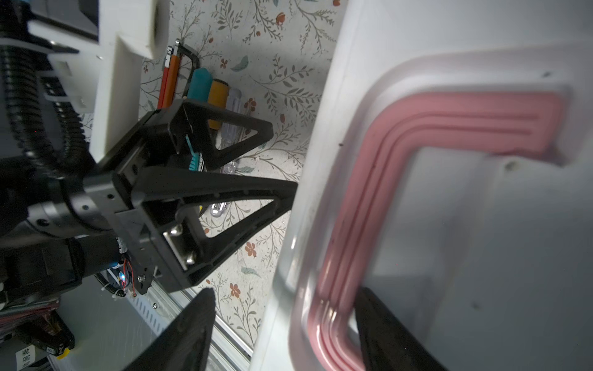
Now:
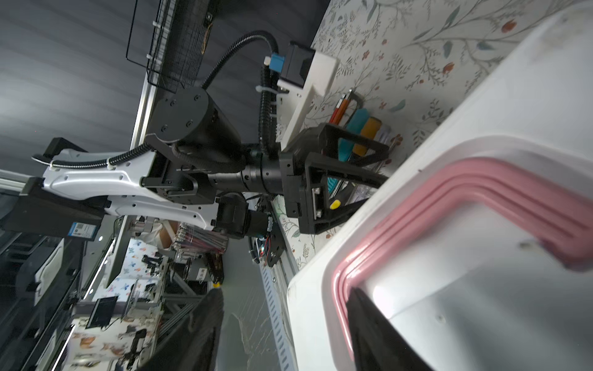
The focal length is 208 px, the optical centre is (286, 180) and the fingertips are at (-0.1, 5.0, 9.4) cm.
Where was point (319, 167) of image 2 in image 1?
[165, 197]
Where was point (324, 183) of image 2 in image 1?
[183, 215]
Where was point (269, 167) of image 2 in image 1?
[84, 195]
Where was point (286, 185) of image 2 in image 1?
[119, 228]
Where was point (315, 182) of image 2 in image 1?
[165, 223]
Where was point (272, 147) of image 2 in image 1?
[75, 162]
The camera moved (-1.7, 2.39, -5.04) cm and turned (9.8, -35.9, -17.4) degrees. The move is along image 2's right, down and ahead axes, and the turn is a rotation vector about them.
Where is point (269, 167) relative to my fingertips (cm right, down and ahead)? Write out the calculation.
In image 1: (84, 195)
Lens distortion: small
With the camera's turn undone = (84, 195) rotated by (-9.8, 35.9, 17.4) degrees = (253, 194)
Disparity in y = 194 - 167 = 27 px
Pixels from centre = 194 - 180 = 14 px
Depth = (focal length · move down - pixels from centre · move ahead) / disparity = (208 · 2.39 - 14 · (-5.04)) / 27 = (497.12 - (-70.56)) / 27 = 567.68 / 27 = 21.0 cm
Right of the camera = (x - centre x) · depth / focal length = (269 - 286) · 21.0 / 208 = -1.7 cm
Down from the camera = (y - centre y) · depth / focal length = (167 - 180) · 21.0 / 208 = -1.3 cm
Offset = (right, down, depth) - fingertips = (-1.7, -1.3, 21.0) - (-0.1, 5.0, 9.4) = (-1.6, -6.3, 11.6) cm
Between the fingers? no
